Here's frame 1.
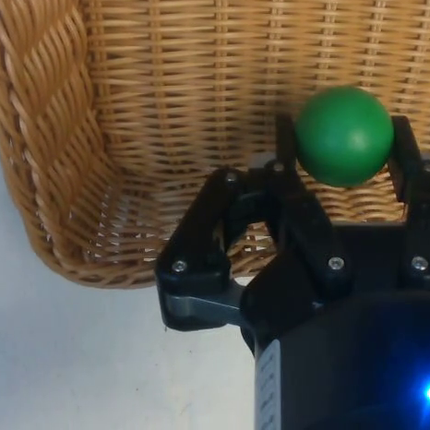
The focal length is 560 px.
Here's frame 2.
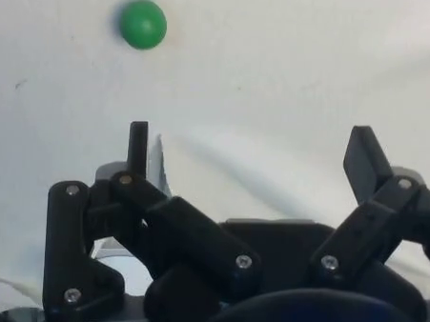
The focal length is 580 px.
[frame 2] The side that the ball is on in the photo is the left.
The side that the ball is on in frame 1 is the right.
